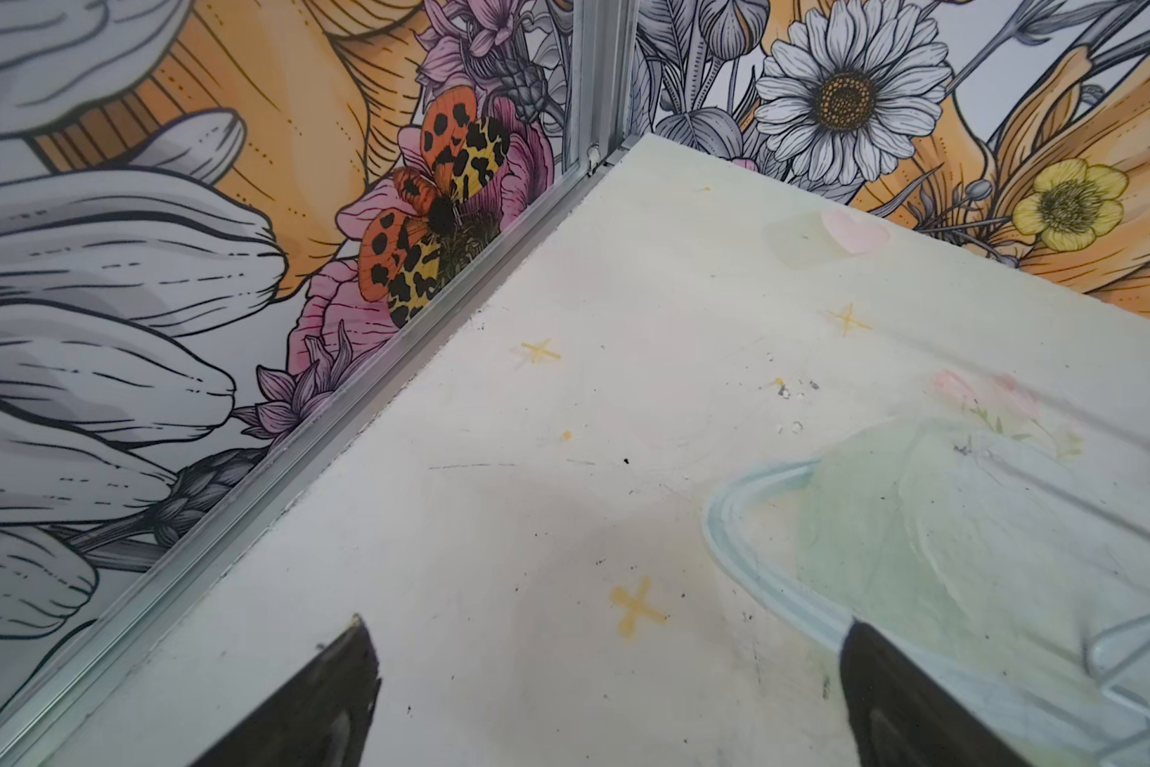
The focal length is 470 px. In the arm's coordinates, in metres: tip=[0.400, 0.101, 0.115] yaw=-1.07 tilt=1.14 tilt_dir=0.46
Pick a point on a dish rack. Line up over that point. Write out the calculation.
Dish rack: at (1127, 645)
Where the gripper would land: (584, 717)
Offset right in the image ≈ 0.236 m
Offset up in the image ≈ 0.023 m
Image right, in the arm's axes = (cos(yaw), sin(yaw)) = (cos(-1.07), sin(-1.07)) = (0.480, -0.877)
Image up, in the arm's axes = (-sin(yaw), cos(yaw)) = (0.877, 0.480)
Move = offset right × image right + offset up × image up = 0.236 × (0.480, -0.877) + 0.023 × (0.877, 0.480) = (0.133, -0.196) m
New position = tip + move = (0.400, 0.101) + (0.133, -0.196) = (0.533, -0.095) m
Distance to move = √(0.133² + (-0.196)²) = 0.237 m
Lined up already (within 0.02 m)? 0.237 ≥ 0.02, so no
